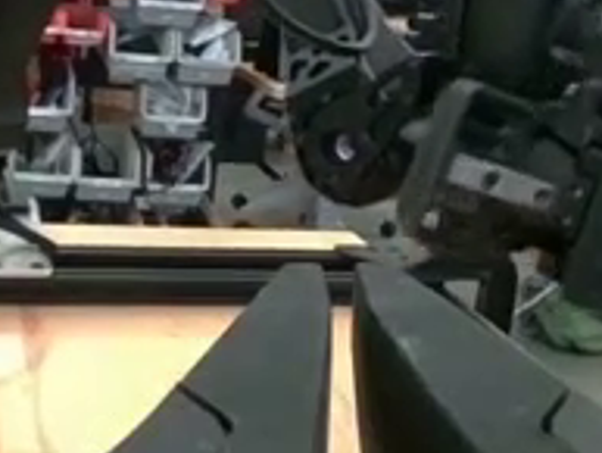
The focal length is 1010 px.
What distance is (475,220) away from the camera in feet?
1.12

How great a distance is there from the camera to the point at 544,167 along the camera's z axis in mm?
346

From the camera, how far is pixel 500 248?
0.35 meters

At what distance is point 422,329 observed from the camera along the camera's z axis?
3.49 inches

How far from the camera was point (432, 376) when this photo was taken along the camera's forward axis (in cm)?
8.0

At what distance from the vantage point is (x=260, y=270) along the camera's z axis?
77.5 centimetres

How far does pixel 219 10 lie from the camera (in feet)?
7.53

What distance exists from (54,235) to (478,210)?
1.779 feet

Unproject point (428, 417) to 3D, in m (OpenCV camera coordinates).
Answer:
(0.010, 0.014, 0.079)

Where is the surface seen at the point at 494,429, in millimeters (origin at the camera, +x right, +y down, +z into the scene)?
(13, 14, 71)

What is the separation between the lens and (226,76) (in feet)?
7.55

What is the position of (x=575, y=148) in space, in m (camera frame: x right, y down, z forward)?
(0.095, -0.028, 0.355)

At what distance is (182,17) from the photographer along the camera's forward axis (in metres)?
2.25

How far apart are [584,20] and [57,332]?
1.341 feet

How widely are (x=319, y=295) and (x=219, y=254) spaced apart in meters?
0.71
